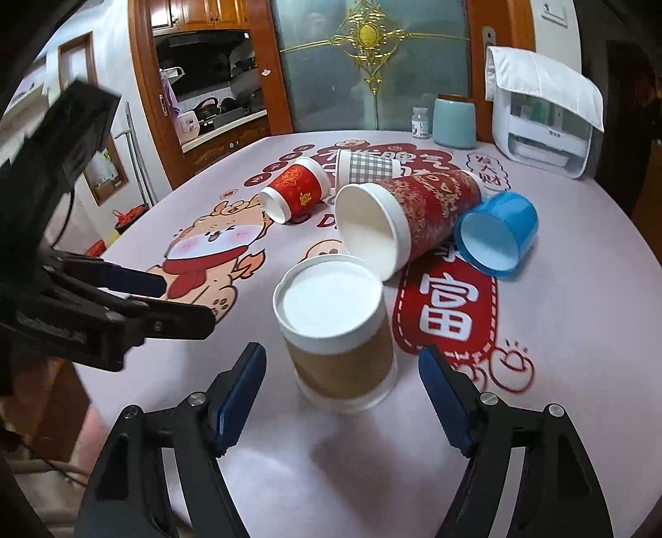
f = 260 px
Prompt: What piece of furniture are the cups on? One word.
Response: Table

Prompt: How far are pixel (372, 482) and the brown cup at pixel (337, 331) from each other?
Response: about 10.5 centimetres

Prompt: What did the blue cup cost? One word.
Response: Unknown

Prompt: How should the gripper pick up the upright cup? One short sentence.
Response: Grip its sides gently so it doesn't get crushed.

